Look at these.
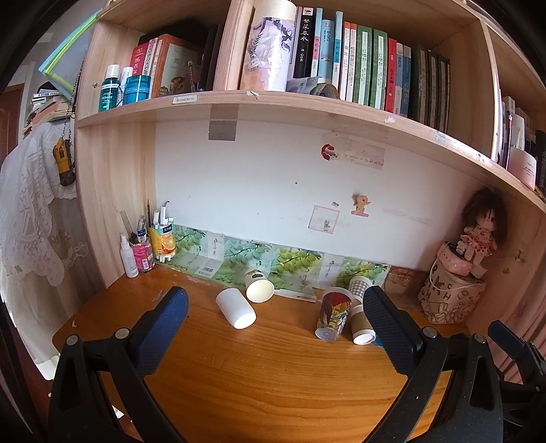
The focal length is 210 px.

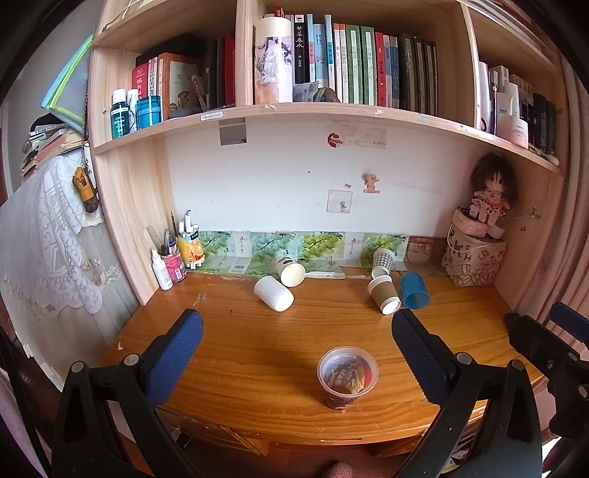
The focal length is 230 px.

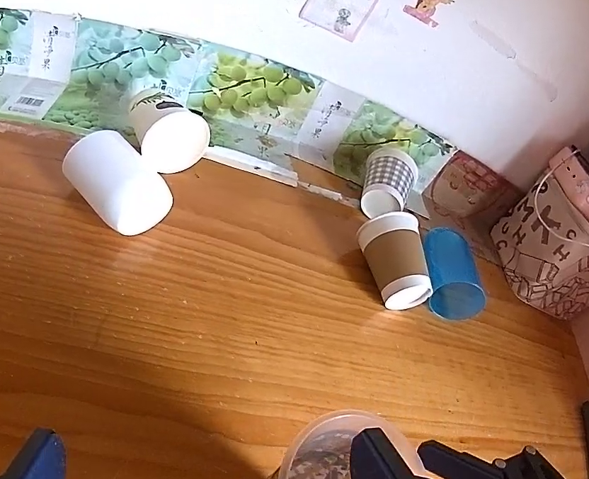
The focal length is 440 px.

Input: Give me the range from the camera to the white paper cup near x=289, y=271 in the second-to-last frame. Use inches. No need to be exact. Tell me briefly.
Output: 24 inches or so.
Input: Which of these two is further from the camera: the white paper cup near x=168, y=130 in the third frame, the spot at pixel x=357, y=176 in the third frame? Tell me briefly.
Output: The spot at pixel x=357, y=176 in the third frame is further away.
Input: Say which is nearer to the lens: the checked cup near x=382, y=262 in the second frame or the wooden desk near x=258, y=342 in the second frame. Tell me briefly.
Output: The wooden desk.
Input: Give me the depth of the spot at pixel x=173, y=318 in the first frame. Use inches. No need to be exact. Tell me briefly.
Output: Around 3 inches.
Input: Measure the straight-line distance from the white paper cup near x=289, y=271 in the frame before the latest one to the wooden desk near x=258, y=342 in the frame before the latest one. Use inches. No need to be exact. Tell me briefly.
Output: It comes to 9 inches.
